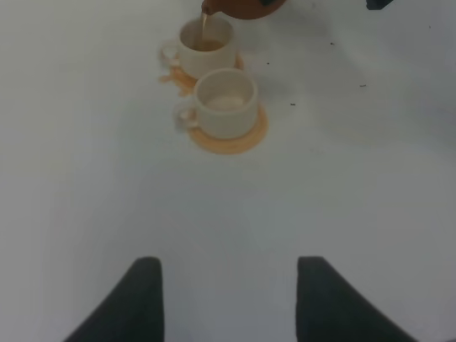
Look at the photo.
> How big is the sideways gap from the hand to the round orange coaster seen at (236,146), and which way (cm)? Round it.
Right: 1 cm.
